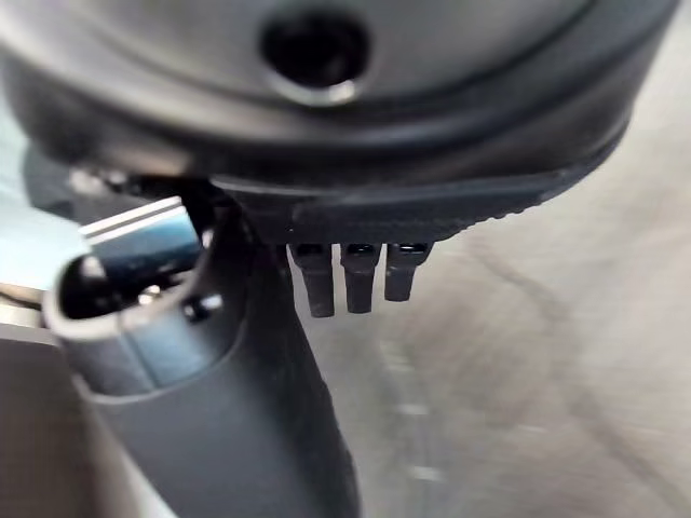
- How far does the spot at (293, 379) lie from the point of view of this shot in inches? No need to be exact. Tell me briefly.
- Roughly 3 inches from the viewpoint.
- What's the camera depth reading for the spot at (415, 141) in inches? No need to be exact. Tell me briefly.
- About 2 inches.
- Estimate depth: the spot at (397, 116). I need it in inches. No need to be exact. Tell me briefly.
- Around 2 inches.
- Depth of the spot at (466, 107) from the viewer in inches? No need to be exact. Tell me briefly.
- Close to 2 inches.
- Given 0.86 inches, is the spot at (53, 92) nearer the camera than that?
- Nope.
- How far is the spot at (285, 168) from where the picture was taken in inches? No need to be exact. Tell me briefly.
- About 2 inches from the camera.
